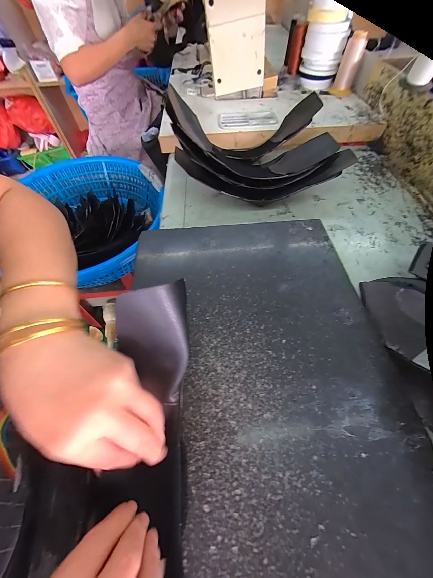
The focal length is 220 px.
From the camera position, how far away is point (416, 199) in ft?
1.446

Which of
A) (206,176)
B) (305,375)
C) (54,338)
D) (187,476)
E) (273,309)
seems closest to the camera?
(54,338)

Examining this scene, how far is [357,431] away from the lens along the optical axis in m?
0.207

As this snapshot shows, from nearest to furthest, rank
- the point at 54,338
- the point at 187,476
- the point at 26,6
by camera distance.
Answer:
1. the point at 54,338
2. the point at 187,476
3. the point at 26,6

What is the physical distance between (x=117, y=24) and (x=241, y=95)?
0.595 m

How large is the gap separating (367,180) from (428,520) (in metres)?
0.540

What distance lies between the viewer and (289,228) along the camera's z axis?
35.5cm

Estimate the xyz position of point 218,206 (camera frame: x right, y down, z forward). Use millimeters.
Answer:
(3, -164, 435)

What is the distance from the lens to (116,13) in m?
0.769

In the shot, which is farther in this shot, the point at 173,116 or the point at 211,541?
the point at 173,116

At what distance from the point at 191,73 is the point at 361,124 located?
0.614 meters

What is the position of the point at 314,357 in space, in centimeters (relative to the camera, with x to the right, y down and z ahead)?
(10.9, 7.7, 24.5)

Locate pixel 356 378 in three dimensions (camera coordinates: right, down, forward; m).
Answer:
(0.148, 0.095, 0.231)

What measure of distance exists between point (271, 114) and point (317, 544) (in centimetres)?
75.3

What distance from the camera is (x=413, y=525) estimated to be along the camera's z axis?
0.173m

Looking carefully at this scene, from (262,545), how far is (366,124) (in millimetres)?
756

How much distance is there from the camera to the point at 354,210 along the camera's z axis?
426mm

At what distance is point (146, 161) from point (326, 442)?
110.7cm

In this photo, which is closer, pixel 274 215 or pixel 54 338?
pixel 54 338

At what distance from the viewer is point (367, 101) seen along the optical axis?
1.922 feet

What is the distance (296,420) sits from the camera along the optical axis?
212mm

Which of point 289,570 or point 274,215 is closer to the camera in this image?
point 289,570

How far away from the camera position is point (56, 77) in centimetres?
133.0
